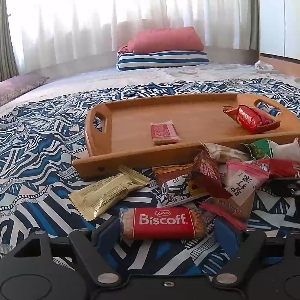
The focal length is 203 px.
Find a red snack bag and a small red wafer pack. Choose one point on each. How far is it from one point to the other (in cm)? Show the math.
Red snack bag: at (251, 117), depth ≈ 28.9 cm
Small red wafer pack: at (165, 133), depth ≈ 28.5 cm
Difference across the image ≈ 13.6 cm
Depth difference = 28.9 - 28.5 = 0.4 cm
Total distance = sqrt(difference across the image^2 + depth difference^2) = sqrt(13.6^2 + 0.4^2) = 13.6 cm
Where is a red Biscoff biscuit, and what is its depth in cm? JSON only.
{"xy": [163, 222], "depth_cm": 15.0}
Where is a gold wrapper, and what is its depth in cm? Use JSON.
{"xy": [107, 194], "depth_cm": 18.7}
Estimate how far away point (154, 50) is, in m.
1.226
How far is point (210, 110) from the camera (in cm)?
39.5
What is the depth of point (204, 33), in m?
1.467
